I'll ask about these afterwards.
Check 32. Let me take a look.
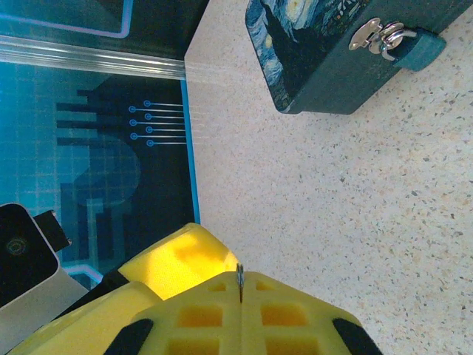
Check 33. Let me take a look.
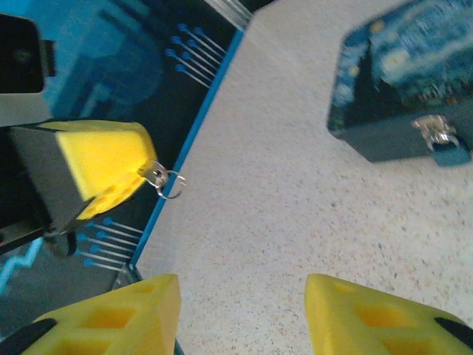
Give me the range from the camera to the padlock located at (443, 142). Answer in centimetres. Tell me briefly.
Roughly 23.2 cm.

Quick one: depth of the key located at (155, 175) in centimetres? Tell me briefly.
The depth is 14.8 cm.

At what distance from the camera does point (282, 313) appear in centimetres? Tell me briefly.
It's 32.5 cm away.

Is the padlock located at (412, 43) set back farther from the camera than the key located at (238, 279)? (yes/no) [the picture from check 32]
Yes

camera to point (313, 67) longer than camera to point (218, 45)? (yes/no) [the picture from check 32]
No

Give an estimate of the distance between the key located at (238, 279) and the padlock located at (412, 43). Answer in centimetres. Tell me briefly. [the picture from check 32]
Around 19.2 cm, point to point.

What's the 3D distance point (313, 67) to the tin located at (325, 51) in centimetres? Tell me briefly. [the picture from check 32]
Estimated: 1.3 cm.

